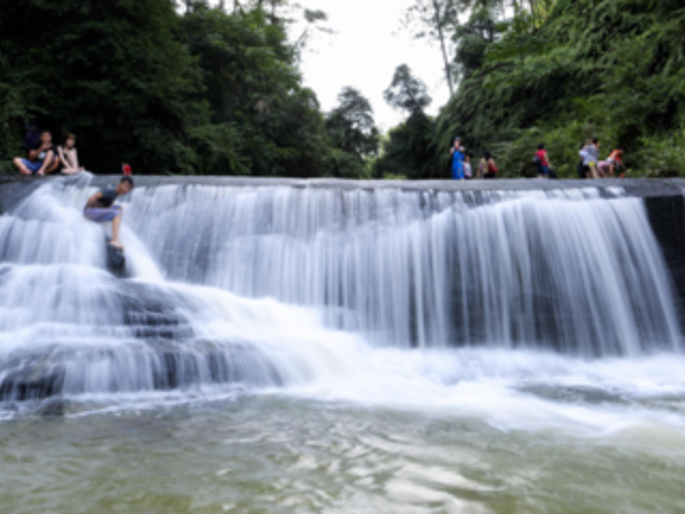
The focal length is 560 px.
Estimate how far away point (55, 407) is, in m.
4.000
